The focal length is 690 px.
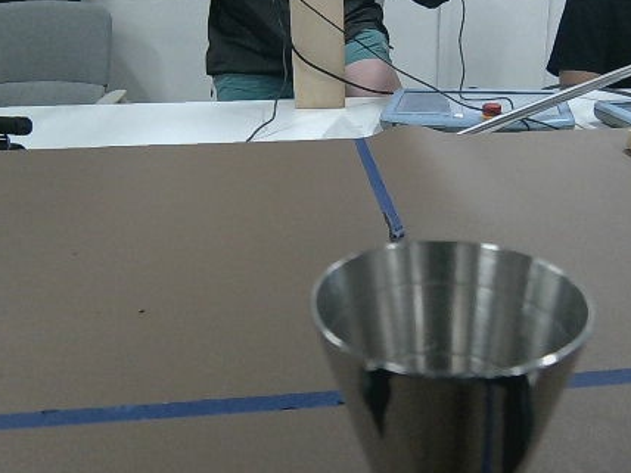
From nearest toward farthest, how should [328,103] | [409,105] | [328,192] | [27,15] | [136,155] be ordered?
[328,192], [136,155], [409,105], [328,103], [27,15]

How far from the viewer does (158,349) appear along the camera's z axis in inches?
12.83

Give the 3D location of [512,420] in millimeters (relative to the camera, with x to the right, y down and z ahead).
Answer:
(30, 28, 103)

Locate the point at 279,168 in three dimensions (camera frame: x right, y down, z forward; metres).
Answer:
(-0.030, -0.057, 0.578)

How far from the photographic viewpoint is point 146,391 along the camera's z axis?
0.30m

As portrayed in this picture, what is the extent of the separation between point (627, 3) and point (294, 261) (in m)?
1.31

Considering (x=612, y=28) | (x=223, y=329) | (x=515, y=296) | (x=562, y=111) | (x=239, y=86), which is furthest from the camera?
(x=239, y=86)

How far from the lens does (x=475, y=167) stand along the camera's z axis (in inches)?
22.05

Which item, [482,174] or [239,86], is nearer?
[482,174]

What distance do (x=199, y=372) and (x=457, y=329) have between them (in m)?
0.19

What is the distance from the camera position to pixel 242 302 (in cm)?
36.4

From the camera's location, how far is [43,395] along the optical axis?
298 millimetres

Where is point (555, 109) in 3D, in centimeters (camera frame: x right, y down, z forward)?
(37.6, -19.9, 104.5)

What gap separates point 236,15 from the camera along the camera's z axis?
1.56 metres

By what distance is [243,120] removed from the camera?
3.875 ft

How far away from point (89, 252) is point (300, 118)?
789 mm

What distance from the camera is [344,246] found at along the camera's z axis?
1.391ft

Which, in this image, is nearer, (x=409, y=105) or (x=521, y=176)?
(x=521, y=176)

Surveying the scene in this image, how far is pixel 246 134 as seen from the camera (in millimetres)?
1096

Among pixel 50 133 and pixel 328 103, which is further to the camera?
pixel 328 103

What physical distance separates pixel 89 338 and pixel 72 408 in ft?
0.18

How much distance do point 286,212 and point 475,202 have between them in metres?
0.14

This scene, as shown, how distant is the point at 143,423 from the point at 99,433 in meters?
0.02
